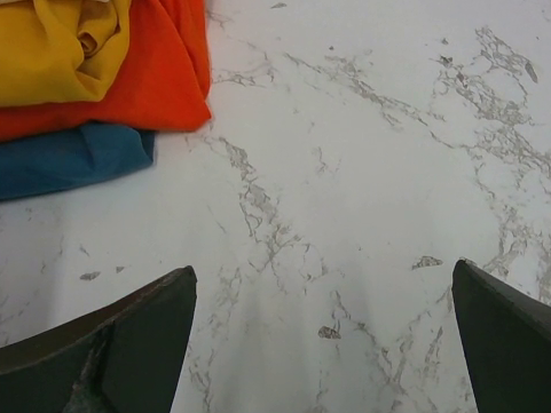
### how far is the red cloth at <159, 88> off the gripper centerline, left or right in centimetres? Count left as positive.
9.7

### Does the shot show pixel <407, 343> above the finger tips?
no

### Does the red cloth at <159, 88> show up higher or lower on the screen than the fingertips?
higher

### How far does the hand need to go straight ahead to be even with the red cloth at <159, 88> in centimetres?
14.6

